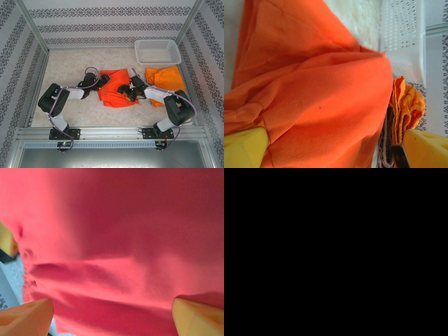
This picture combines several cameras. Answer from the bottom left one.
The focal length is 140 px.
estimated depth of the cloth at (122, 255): 99mm
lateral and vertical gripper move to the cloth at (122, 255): Right: 7mm; up: 28mm
